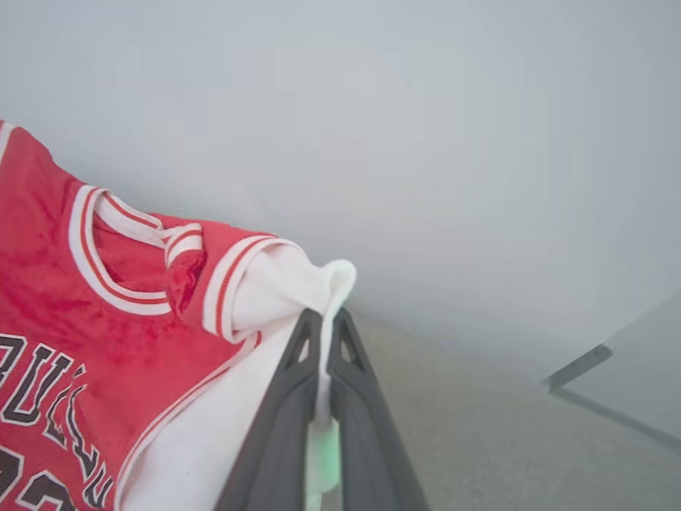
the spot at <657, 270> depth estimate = 364mm
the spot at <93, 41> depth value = 438mm
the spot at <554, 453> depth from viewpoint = 312mm
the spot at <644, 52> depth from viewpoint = 262mm
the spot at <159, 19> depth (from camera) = 387mm
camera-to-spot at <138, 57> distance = 432mm
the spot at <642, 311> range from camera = 401mm
